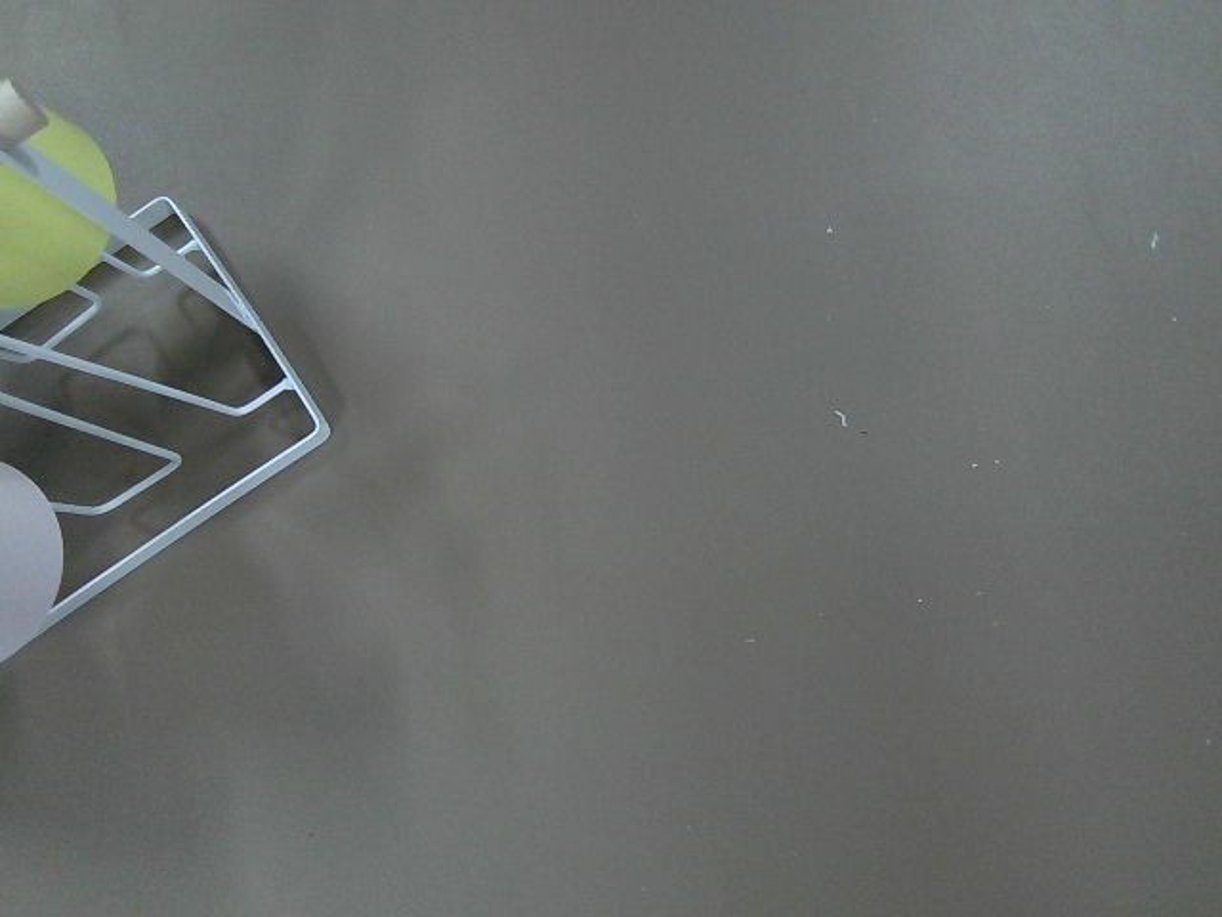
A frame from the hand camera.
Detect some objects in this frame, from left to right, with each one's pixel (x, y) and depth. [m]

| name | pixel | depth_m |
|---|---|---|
| white plate | [31, 541] | 0.294 |
| yellow-green plate | [46, 247] | 0.303 |
| white wire dish rack | [146, 398] | 0.395 |

